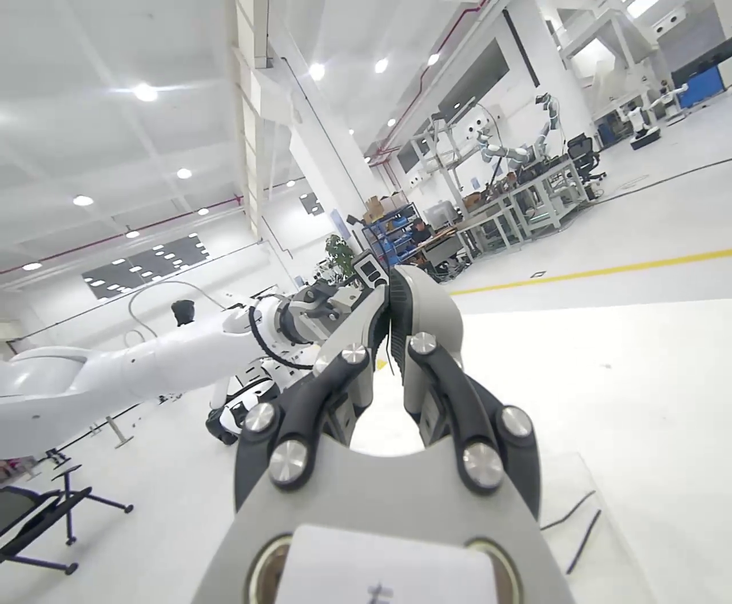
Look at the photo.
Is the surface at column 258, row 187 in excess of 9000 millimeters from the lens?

no

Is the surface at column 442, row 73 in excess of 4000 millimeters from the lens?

yes

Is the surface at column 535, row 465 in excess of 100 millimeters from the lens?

no

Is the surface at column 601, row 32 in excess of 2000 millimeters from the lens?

yes

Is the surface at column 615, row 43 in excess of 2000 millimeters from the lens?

yes

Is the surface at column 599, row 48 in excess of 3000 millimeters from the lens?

yes

